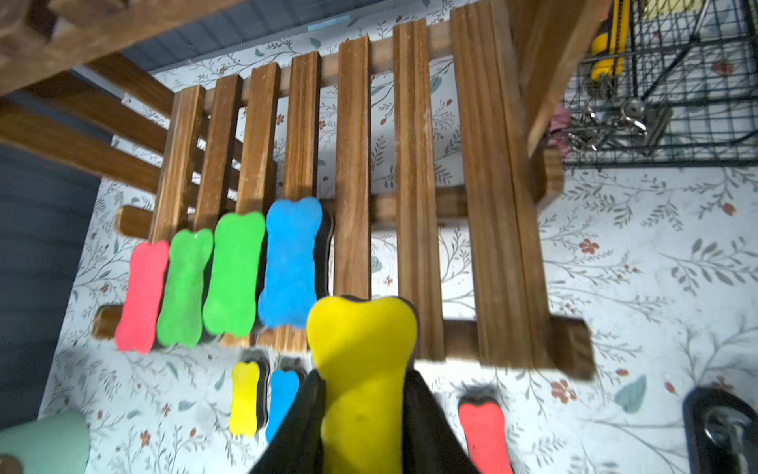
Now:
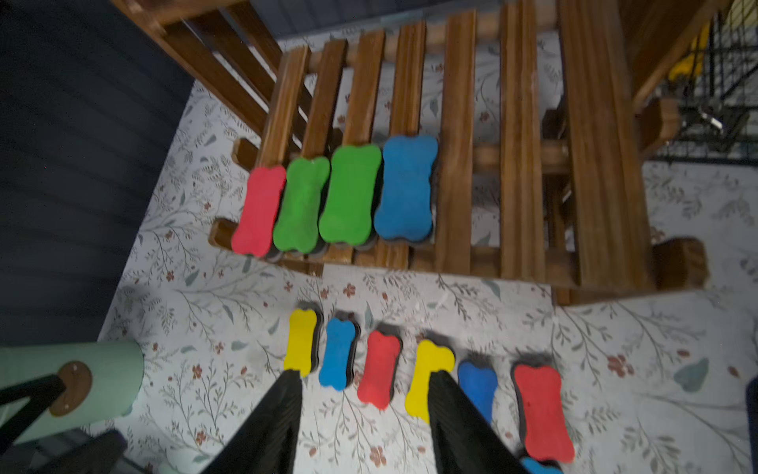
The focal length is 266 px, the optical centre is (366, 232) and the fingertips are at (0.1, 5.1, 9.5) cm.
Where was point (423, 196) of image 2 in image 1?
[307, 275]
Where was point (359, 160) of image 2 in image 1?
[242, 232]
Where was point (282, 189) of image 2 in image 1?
[165, 270]
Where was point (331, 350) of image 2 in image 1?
[276, 404]
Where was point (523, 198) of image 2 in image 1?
[419, 264]
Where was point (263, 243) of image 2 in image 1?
[147, 337]
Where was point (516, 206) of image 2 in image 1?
[413, 273]
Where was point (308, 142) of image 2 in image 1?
[202, 203]
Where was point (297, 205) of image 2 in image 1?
[181, 289]
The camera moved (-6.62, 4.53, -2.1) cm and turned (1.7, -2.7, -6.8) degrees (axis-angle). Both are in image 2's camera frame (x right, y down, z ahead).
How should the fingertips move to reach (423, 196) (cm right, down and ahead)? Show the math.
Match in image 1: (307, 275)
Lens distortion: small
With the camera's turn undone = (307, 275) rotated by (-1.7, 2.7, 6.8) degrees = (315, 276)
Disparity in x = 315 - 423 = -108 px
Pixels from centre = 315 - 366 = -51 px
Depth = (focal length · move right - pixels from centre · move ahead) / disparity = (266 · (-6.62) - (-51) · (-2.1)) / (-108) = (-1760.92 - 107.1) / (-108) = -1868.02 / (-108) = 17.3 cm
Right of the camera = (x - centre x) · depth / focal length = (423 - 366) · 17.3 / 266 = 3.7 cm
Down from the camera = (y - centre y) · depth / focal length = (196 - 232) · 17.3 / 266 = -2.3 cm
From the fingertips = (right, down, depth) - fingertips = (3.7, -2.3, 17.3) - (0.1, 5.1, 9.5) = (3.6, -7.4, 7.8) cm
Would the fingertips close on that exact spot? no
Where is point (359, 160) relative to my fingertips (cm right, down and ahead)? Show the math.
Match in image 1: (242, 232)
Lens distortion: small
With the camera's turn undone = (242, 232) rotated by (-1.7, 2.7, 6.8) degrees = (257, 226)
Disparity in x = 257 - 359 = -102 px
Pixels from centre = 257 - 366 = -109 px
Depth = (focal length · move right - pixels from centre · move ahead) / disparity = (266 · (-6.62) - (-109) · (-2.1)) / (-102) = (-1760.92 - 228.9) / (-102) = -1989.82 / (-102) = 19.5 cm
Right of the camera ≈ -0.6 cm
Down from the camera ≈ -4.9 cm
From the fingertips = (right, down, depth) - fingertips = (-0.6, -4.9, 19.5) - (0.1, 5.1, 9.5) = (-0.7, -10.0, 10.0) cm
Would the fingertips close on that exact spot? no
